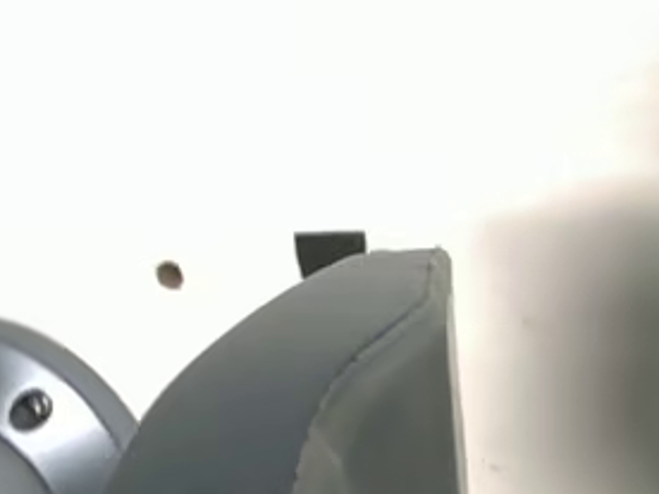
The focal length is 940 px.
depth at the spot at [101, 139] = 25.9 cm.
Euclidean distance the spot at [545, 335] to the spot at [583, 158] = 4.6 cm.
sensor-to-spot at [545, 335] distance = 22.8 cm.
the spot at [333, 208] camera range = 23.9 cm.
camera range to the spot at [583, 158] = 21.0 cm.
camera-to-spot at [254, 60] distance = 23.4 cm.
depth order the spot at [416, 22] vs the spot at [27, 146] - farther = The spot at [27, 146].
